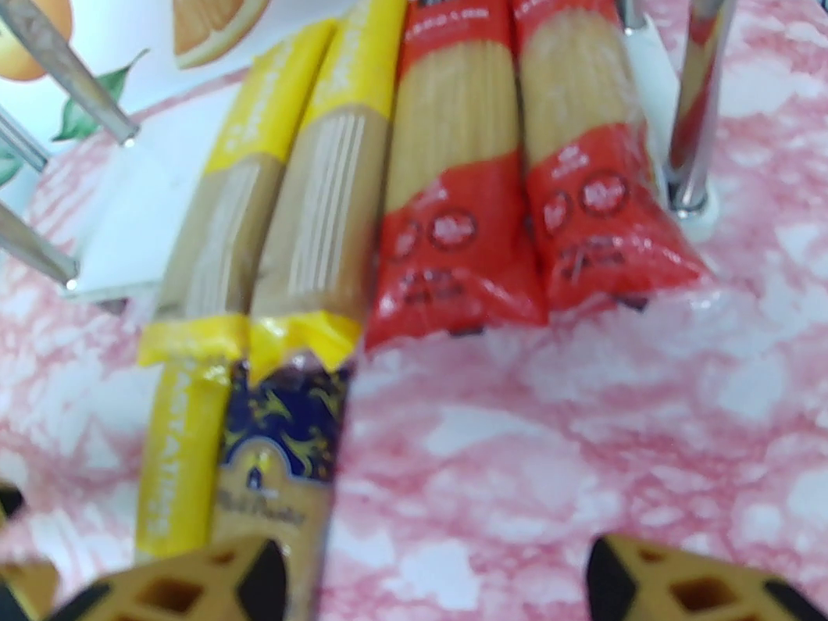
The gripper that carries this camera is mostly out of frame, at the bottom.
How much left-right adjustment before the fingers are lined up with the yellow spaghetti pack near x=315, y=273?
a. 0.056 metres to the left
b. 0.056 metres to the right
a
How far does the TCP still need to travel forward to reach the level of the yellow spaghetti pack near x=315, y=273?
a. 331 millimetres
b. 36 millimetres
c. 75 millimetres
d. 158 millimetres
d
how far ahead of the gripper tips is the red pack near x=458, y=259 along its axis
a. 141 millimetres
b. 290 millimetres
a
